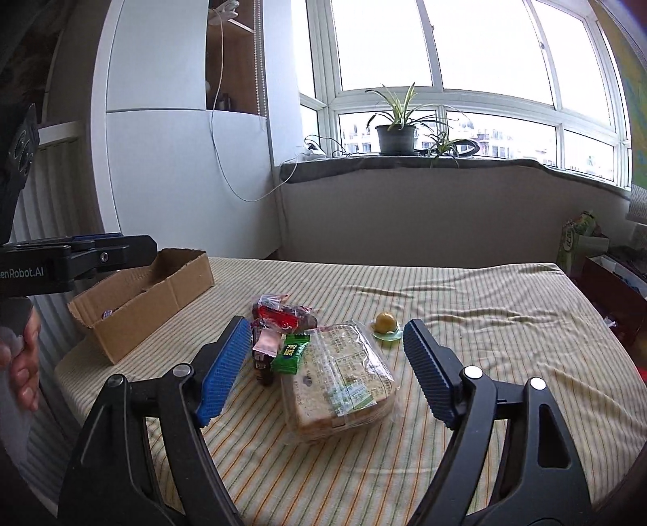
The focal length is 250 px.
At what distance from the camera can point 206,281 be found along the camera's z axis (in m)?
0.393

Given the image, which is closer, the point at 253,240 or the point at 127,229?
the point at 127,229

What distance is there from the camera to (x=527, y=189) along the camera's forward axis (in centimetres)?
58.3

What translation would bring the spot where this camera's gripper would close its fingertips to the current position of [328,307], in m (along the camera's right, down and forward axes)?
(0.004, 0.032, 0.198)

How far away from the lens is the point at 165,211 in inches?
18.43

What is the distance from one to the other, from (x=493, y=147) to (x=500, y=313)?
1.416m

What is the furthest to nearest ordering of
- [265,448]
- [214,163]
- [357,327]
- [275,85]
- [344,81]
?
[344,81] > [275,85] > [214,163] > [357,327] > [265,448]

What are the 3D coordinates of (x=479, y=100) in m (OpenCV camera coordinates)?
(0.919, -0.920, 1.050)

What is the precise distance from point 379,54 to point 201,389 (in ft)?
5.664

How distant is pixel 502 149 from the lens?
1.140 m

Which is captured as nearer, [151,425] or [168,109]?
[151,425]

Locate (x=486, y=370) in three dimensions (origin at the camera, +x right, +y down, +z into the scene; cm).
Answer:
(15.3, 10.9, 18.2)

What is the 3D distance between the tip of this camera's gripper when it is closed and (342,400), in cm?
7.0

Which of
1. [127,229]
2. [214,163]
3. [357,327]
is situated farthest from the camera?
[214,163]

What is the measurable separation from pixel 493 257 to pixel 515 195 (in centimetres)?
22.5

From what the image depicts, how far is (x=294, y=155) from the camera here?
1002 mm

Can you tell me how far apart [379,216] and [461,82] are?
3.826 feet

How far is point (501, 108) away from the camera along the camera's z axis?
39.95 inches

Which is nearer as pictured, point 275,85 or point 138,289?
point 138,289

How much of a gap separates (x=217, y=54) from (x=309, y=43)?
2.816 ft

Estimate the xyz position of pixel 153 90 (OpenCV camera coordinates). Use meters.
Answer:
(-0.379, -0.366, 0.358)

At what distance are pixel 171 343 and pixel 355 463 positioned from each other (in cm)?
25.6

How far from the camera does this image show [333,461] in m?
0.132

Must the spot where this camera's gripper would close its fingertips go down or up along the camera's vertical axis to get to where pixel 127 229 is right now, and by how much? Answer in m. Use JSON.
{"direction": "up", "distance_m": 0.088}

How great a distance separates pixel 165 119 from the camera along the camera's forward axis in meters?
0.415

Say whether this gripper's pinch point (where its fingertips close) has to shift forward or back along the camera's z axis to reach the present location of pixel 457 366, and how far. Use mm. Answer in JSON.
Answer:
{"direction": "back", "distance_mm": 55}

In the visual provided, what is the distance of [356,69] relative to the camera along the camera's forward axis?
1.234 metres
